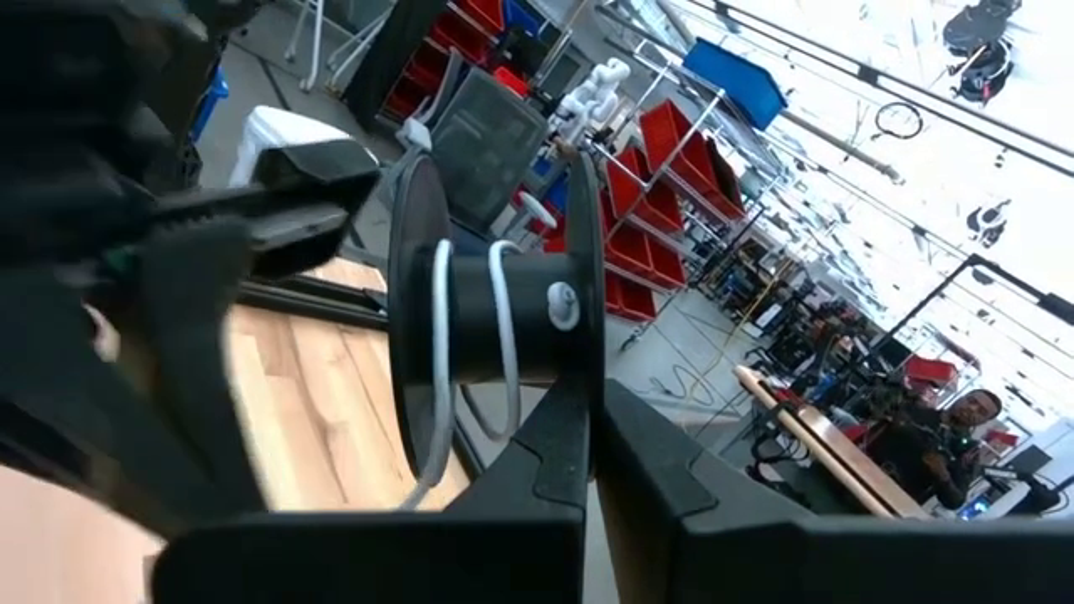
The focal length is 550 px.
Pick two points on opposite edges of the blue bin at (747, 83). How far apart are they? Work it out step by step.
True size ~ 61.6 cm
Opposite edges: (696, 44), (777, 114)
Size in the image = sqrt((777 - 696)**2 + (114 - 44)**2) = 107 px
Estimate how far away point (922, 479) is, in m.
2.79
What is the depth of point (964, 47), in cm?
345.9
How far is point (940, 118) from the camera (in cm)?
361.4
